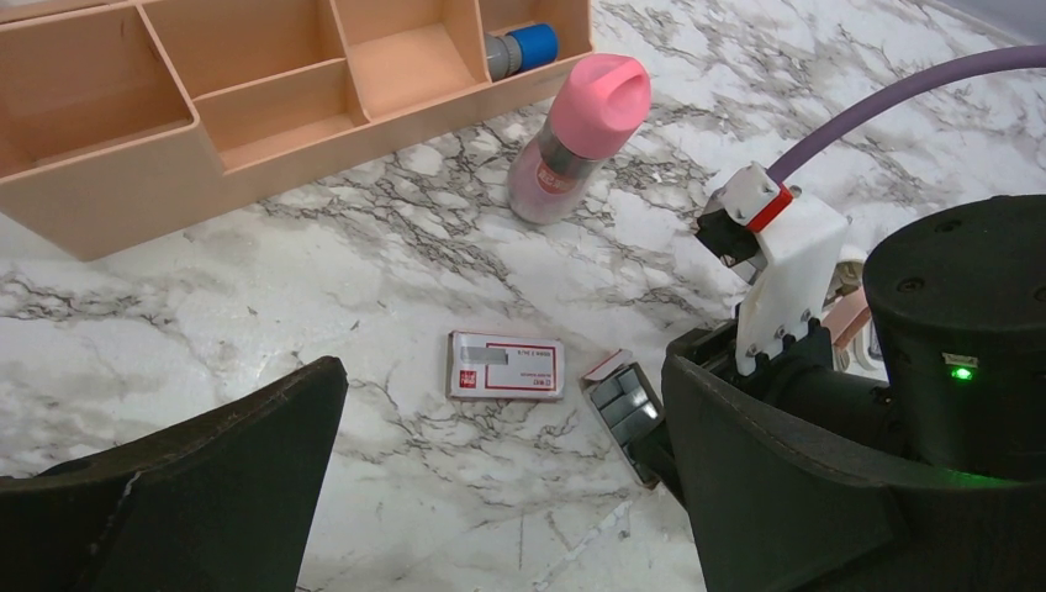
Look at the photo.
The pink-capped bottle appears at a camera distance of 23.9 cm.
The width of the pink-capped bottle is 3.6 cm.
